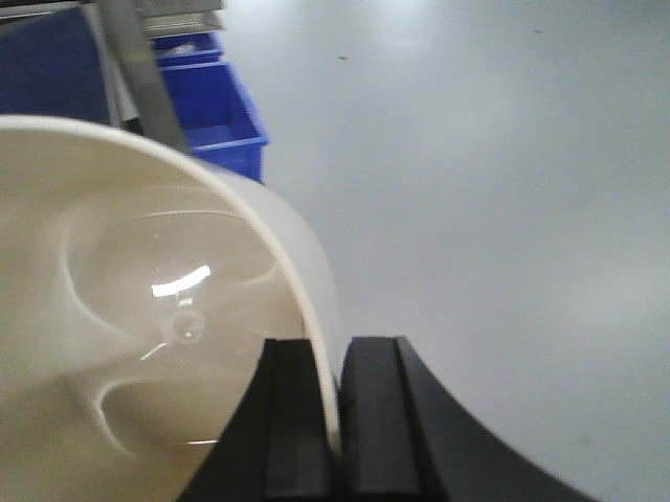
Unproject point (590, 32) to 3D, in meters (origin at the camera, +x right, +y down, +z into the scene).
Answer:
(1.036, -0.819, 2.113)

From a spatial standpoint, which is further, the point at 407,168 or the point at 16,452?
the point at 407,168

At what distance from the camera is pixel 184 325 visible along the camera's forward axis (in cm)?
17.9

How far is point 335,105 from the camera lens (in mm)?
1831

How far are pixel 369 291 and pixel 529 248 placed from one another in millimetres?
459

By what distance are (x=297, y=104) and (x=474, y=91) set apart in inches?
25.13

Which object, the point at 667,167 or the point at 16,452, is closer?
the point at 16,452

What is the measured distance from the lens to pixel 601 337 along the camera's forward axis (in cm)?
114.7

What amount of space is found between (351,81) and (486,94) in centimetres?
49.2

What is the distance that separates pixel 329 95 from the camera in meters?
1.878

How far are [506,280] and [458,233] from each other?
17.0 centimetres

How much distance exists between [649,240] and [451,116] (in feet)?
2.237

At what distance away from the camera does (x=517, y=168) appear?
151.4 centimetres

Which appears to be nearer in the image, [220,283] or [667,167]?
[220,283]

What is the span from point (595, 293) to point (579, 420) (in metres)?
0.311

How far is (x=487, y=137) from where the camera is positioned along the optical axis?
5.376ft

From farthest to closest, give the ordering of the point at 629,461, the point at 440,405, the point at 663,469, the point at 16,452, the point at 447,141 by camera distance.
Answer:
the point at 447,141, the point at 629,461, the point at 663,469, the point at 16,452, the point at 440,405

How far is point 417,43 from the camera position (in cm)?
214.1

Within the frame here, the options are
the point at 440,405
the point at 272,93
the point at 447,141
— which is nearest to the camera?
the point at 440,405

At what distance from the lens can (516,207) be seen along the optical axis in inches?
55.75

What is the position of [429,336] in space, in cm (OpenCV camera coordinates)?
(24.7, 26.6, 135.0)

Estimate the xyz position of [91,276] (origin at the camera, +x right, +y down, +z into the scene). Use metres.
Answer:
(-0.081, 0.014, 0.173)

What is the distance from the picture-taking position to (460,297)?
4.188ft
